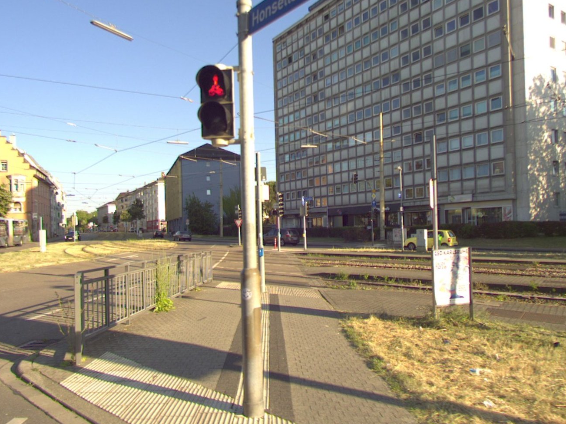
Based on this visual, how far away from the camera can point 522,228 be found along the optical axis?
33430 mm

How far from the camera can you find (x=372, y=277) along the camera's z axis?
44.5 ft

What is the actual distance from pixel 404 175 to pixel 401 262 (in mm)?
31432

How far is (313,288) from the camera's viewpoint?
1154 cm

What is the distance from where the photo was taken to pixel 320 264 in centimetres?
1925

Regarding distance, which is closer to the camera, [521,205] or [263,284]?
[263,284]

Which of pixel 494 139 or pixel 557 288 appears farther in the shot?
pixel 494 139

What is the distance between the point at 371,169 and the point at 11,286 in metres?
45.5

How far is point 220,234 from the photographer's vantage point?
7004 cm

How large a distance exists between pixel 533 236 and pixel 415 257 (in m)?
17.9

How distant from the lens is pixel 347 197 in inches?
2232

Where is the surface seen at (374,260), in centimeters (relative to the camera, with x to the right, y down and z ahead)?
(434, 224, 2063)

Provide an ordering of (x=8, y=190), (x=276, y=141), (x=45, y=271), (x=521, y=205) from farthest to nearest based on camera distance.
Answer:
(x=8, y=190) > (x=276, y=141) > (x=521, y=205) > (x=45, y=271)

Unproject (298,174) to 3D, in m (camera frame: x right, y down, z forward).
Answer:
(2.41, -5.77, 68.17)

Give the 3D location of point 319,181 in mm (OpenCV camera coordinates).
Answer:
(5062, -4147, 61366)

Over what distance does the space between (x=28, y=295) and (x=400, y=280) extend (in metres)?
9.97

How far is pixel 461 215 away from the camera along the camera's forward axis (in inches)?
1765

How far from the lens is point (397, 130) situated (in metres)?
50.0

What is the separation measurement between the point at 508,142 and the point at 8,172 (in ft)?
255

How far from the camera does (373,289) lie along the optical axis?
33.7 ft

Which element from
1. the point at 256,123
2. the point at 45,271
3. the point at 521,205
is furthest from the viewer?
the point at 521,205

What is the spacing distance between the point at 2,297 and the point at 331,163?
51.8 m

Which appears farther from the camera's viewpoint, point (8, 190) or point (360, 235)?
point (8, 190)
